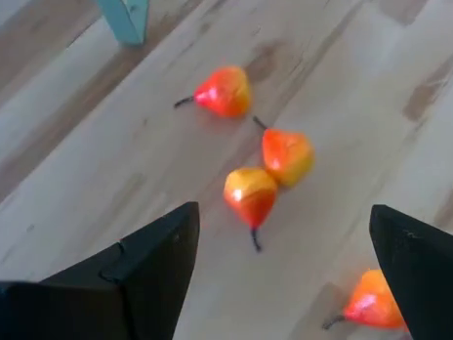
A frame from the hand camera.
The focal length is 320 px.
how much distance between gripper fingers and the small orange-red pear-shaped fruit at (x=224, y=94)
Give it in m.
Answer:
0.102 metres
